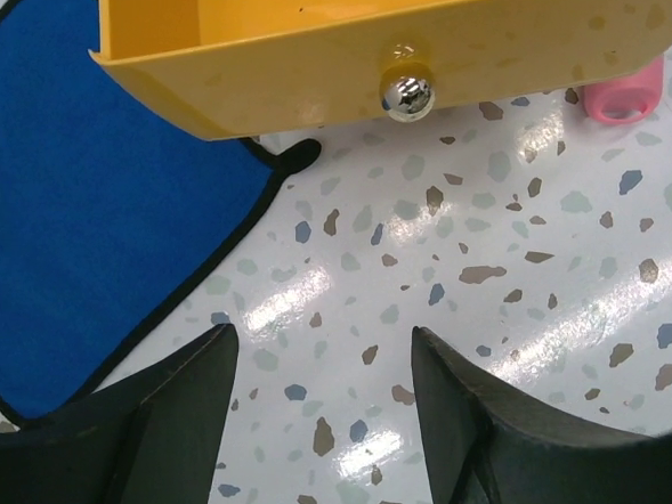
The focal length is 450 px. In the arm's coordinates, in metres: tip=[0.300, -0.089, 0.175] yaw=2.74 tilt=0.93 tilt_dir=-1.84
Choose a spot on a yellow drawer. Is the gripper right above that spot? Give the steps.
Yellow drawer: pixel (229, 59)
Spot straight below the gripper: (372, 314)
Offset right in the image ≈ -0.033 m
Offset up in the image ≈ 0.097 m
Image right, in the arm's axes = (cos(yaw), sin(yaw)) = (cos(2.74), sin(2.74)) = (-0.920, 0.391)
Image up, in the arm's axes = (-sin(yaw), cos(yaw)) = (-0.391, -0.920)
Move = offset right × image right + offset up × image up = -0.033 × (-0.920, 0.391) + 0.097 × (-0.391, -0.920) = (-0.008, -0.102) m
Target = tip + move = (0.300, -0.089) + (-0.008, -0.102) = (0.292, -0.191) m
Length of the move = √((-0.008)² + (-0.102)²) = 0.102 m
Lined up (within 0.02 m)? 0.102 ≥ 0.02, so no
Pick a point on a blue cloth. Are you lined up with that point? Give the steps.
Blue cloth: pixel (103, 204)
Spot straight below the gripper: (372, 314)
Offset right in the image ≈ -0.206 m
Offset up in the image ≈ 0.082 m
Image right, in the arm's axes = (cos(yaw), sin(yaw)) = (cos(2.74), sin(2.74)) = (-0.920, 0.391)
Image up, in the arm's axes = (-sin(yaw), cos(yaw)) = (-0.391, -0.920)
Move = offset right × image right + offset up × image up = -0.206 × (-0.920, 0.391) + 0.082 × (-0.391, -0.920) = (0.157, -0.156) m
Target = tip + move = (0.300, -0.089) + (0.157, -0.156) = (0.457, -0.245) m
Length of the move = √(0.157² + (-0.156)²) = 0.221 m
Lined up (within 0.02 m)? 0.221 ≥ 0.02, so no
